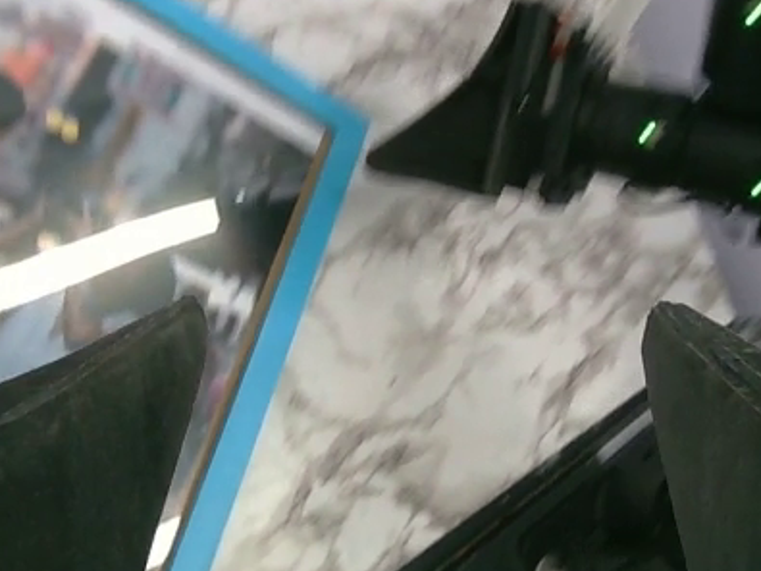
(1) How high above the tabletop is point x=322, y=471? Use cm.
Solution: Its height is 0.0 centimetres.
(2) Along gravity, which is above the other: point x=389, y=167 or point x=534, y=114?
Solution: Point x=534, y=114 is higher.
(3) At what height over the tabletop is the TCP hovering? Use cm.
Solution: I'd estimate 30.7 centimetres.
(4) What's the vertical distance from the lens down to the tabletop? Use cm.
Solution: It's 42.7 centimetres up.
